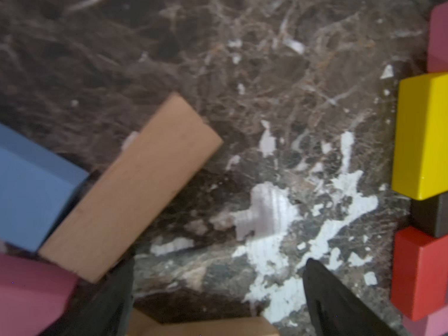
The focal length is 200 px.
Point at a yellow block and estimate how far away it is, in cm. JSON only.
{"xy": [436, 97], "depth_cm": 9.0}
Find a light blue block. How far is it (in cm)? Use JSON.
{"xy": [9, 185], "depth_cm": 6.4}
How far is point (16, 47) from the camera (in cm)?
6.7
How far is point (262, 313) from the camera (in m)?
0.122
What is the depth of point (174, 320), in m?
0.107
